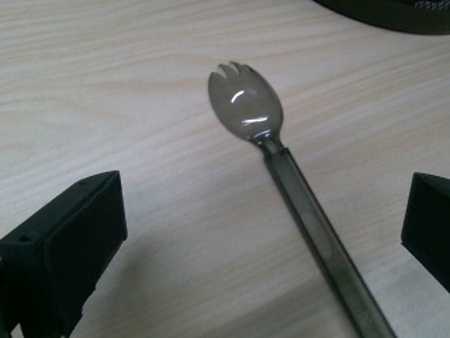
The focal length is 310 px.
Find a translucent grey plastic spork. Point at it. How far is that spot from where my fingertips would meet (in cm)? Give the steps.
Where the fingertips would meet: at (262, 189), depth ≈ 11.4 cm
Translucent grey plastic spork: at (243, 97), depth ≈ 13.8 cm
Forward = object depth - fingertip depth = 13.8 - 11.4 = 2.4 cm
Right of the fingertips ≈ -0.6 cm
Down from the fingertips ≈ -4.0 cm
Total distance = √(forward² + right² + down²) = √(2.4² + (-0.6)² + (-4.0)²) = 4.7 cm
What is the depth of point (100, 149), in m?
0.123
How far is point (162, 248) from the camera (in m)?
0.108
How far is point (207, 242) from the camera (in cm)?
11.1
